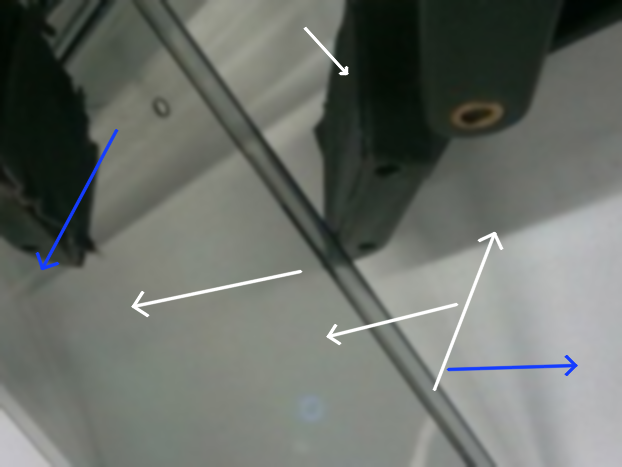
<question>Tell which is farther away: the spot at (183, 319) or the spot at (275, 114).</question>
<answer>the spot at (183, 319)</answer>
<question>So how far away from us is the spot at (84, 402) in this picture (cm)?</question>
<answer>21.8 centimetres</answer>
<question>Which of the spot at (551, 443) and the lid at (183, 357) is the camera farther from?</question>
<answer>the lid at (183, 357)</answer>
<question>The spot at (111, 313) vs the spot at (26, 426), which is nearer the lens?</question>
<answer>the spot at (111, 313)</answer>
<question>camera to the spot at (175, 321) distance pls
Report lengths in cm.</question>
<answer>16.5 centimetres</answer>
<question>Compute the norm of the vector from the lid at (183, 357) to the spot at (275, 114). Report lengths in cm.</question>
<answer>7.9 centimetres</answer>
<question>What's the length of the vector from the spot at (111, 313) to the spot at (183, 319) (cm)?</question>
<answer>3.7 centimetres</answer>
